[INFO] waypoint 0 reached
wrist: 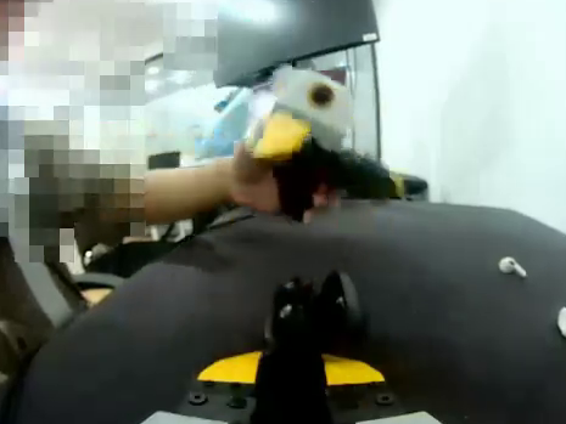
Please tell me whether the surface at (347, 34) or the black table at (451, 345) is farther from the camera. the surface at (347, 34)
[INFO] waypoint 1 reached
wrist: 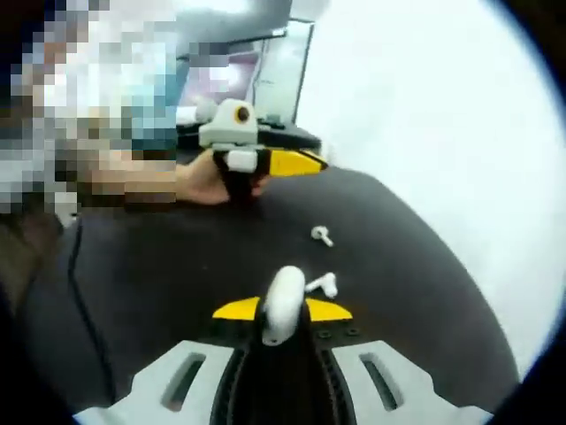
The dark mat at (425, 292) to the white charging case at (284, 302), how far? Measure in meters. 0.195 m
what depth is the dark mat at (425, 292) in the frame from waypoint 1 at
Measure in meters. 0.168 m
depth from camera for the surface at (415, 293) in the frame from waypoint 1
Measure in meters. 0.167 m
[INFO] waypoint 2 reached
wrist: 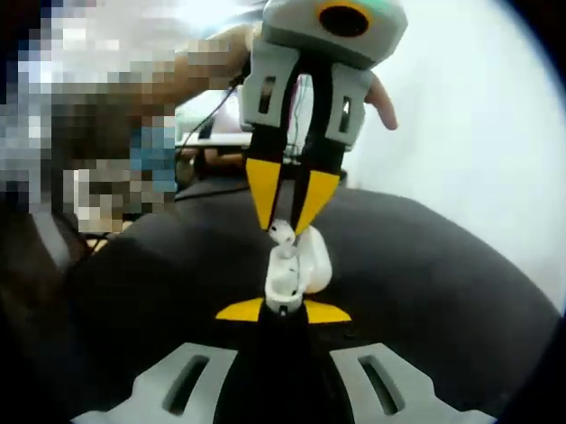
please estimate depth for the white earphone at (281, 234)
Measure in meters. 0.124 m
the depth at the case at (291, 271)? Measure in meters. 0.100 m
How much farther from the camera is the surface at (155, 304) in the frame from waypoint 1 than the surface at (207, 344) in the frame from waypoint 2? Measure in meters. 0.058 m
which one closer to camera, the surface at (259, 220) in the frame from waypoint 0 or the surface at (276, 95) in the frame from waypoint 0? the surface at (276, 95) in the frame from waypoint 0
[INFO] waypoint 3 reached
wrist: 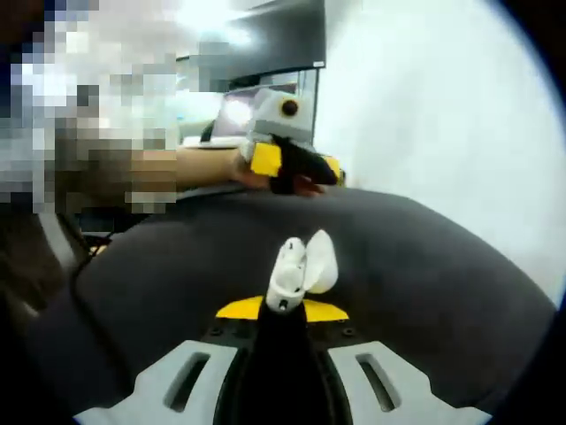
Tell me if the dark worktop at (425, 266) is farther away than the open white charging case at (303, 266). yes
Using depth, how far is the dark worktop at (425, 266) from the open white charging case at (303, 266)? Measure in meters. 0.175 m
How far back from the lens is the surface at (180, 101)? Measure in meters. 2.099 m
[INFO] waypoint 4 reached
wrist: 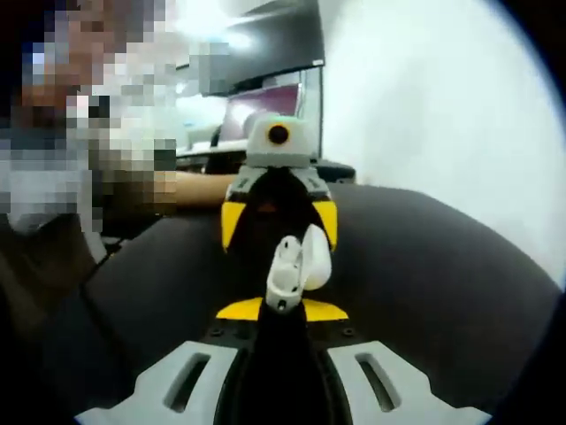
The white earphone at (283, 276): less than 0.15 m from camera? yes
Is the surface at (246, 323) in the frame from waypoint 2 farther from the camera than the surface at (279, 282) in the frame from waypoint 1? no
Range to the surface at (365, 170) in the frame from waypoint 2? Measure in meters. 0.974 m
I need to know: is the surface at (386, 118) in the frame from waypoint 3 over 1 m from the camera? no
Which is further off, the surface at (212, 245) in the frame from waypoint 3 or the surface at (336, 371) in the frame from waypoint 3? the surface at (212, 245) in the frame from waypoint 3
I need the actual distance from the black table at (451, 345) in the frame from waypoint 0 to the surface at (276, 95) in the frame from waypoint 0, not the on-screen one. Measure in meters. 0.242 m
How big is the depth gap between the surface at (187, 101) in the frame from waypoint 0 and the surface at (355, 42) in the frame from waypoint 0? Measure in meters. 1.950 m
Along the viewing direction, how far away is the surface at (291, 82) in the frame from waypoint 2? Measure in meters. 0.097 m
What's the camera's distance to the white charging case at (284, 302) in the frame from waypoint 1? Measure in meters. 0.099 m
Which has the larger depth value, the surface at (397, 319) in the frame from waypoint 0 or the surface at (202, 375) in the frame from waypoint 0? the surface at (397, 319) in the frame from waypoint 0
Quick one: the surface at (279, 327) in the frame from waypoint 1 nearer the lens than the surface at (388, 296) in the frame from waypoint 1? yes
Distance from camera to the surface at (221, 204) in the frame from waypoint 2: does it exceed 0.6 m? no
